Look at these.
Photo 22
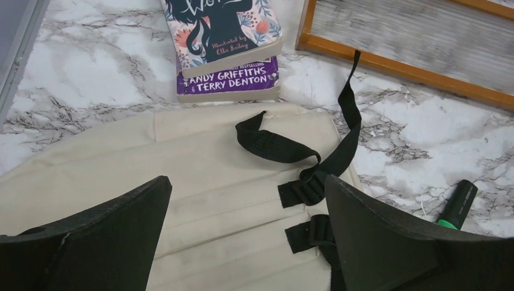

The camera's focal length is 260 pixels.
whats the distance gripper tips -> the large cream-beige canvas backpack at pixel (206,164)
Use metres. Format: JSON {"result_m": 0.142}
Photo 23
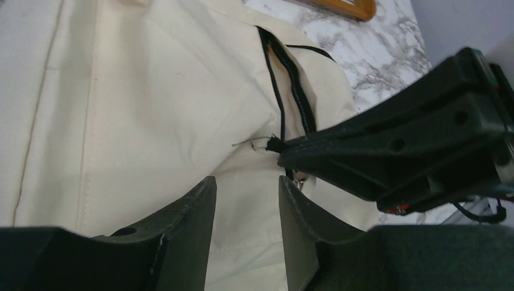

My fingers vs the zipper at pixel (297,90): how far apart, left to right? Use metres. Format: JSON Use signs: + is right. {"right_m": 0.050}
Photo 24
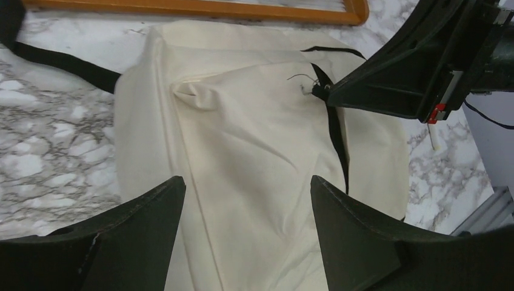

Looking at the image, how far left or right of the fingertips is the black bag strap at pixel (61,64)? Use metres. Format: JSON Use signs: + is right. {"right_m": -0.200}
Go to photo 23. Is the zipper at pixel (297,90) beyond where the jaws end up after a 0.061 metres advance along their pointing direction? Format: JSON {"result": true}
